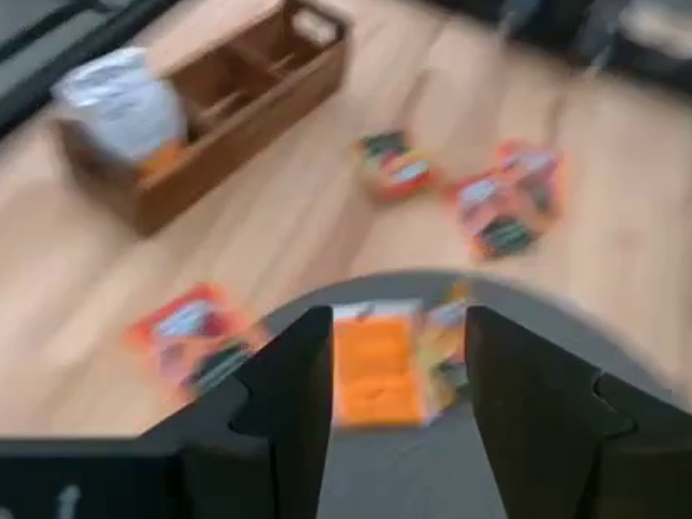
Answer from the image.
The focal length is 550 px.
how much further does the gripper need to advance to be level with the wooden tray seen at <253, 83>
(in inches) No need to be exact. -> For the fingertips to be even with the wooden tray seen at <253, 83>, the arm must advance 15 inches.
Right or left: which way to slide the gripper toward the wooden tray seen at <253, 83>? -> To bring the tool in line with the wooden tray seen at <253, 83>, nudge it left.
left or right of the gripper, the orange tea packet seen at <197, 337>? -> To line up with the orange tea packet seen at <197, 337>, the gripper must shift left.
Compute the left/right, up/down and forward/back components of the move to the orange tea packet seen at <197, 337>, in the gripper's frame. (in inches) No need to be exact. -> The fingertips will meet the orange tea packet seen at <197, 337> after a gripper-frame move of 4 inches to the left, 5 inches down and 8 inches forward.
